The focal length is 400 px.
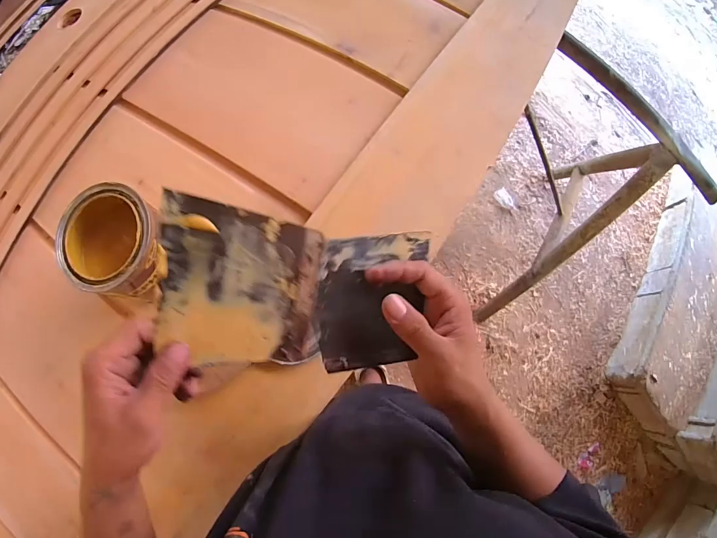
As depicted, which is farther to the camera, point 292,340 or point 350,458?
point 350,458

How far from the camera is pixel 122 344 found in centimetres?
21.4

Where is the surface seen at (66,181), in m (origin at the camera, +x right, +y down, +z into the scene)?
(-0.387, -0.132, 0.435)

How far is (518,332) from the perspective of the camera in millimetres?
1391

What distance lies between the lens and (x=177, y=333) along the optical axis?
22.9 centimetres

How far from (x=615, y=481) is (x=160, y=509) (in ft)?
5.989

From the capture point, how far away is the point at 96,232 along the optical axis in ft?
1.192

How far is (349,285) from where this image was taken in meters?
0.294

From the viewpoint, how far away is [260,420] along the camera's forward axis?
1.333 feet

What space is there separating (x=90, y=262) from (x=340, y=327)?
27.8cm

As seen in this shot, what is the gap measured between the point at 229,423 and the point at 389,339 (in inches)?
8.81

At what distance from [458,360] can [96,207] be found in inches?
14.99

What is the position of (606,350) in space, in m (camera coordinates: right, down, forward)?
(1.048, 0.294, 1.416)

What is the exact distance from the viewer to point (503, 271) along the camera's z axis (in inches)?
55.93

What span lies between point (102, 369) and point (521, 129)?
5.701 ft

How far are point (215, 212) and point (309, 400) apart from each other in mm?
261

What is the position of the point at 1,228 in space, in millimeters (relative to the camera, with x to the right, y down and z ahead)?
(-506, -76, 411)

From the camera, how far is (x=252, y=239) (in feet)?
0.760

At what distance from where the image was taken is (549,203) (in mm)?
1524
